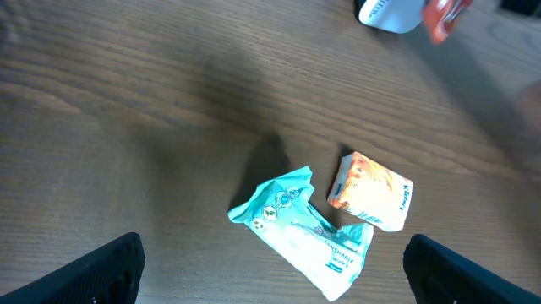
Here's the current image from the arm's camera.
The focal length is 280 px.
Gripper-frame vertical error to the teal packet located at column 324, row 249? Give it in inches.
It's 3.5 inches down in the gripper's frame.
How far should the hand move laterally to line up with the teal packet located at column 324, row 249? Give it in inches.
1.6 inches right or so.
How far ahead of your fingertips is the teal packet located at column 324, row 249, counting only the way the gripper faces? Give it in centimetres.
Around 8.6 centimetres to go.
